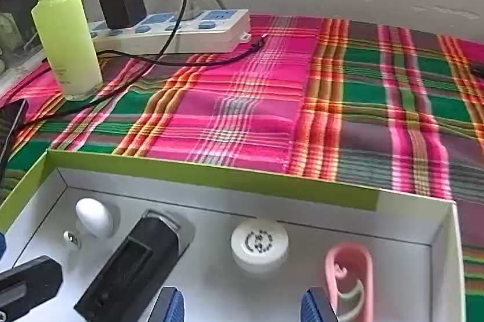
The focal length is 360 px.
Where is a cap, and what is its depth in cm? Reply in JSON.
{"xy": [260, 246], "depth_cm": 16.2}
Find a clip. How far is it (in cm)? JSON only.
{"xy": [349, 277], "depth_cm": 15.0}
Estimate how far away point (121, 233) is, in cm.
20.1
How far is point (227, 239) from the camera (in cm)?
18.9
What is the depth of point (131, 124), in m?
0.276
